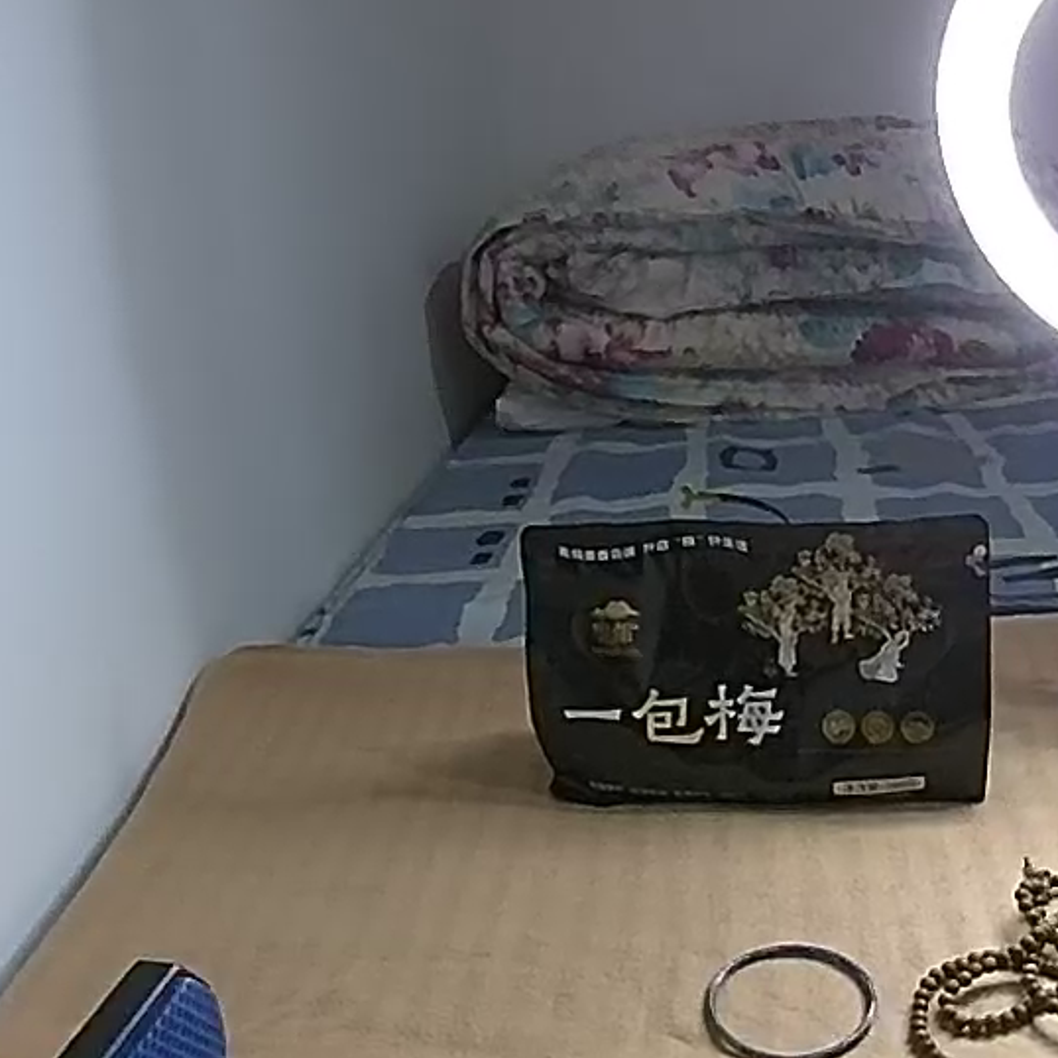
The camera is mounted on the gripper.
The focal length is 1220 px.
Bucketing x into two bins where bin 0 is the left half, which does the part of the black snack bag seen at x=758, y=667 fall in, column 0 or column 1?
Column 1.

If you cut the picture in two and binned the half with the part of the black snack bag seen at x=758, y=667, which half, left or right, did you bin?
Right.

